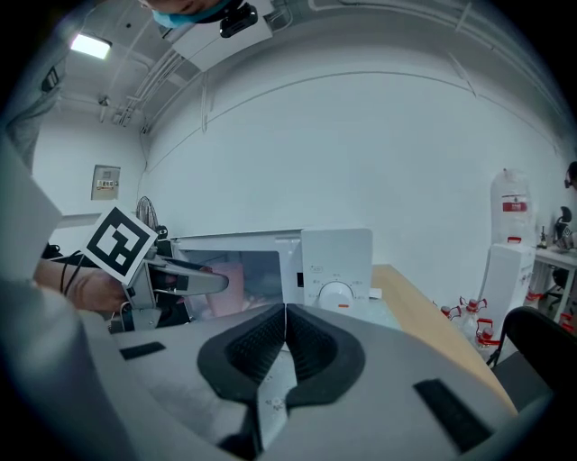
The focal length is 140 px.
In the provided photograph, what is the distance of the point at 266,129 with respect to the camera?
82.5cm

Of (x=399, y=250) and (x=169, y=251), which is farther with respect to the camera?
(x=399, y=250)

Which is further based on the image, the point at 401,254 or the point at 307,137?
the point at 307,137

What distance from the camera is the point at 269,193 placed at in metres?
0.865

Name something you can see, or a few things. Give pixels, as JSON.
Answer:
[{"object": "cup", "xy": [233, 278]}]

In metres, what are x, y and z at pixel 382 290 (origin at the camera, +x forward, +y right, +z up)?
(0.424, 0.346, -0.207)

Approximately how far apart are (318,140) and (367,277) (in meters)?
0.865

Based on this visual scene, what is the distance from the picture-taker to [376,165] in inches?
25.26

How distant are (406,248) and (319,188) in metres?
0.606

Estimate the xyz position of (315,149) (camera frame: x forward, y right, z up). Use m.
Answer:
(0.741, 0.165, 0.520)

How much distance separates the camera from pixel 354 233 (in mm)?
135

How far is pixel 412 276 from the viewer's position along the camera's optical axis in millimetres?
616

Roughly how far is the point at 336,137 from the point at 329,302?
89.7 centimetres

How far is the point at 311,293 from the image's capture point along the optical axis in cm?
15.7

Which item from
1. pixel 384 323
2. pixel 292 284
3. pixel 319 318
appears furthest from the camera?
pixel 384 323

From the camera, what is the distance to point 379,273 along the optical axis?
0.576 metres

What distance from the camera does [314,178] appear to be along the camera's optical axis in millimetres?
765

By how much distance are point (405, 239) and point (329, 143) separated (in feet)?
2.315
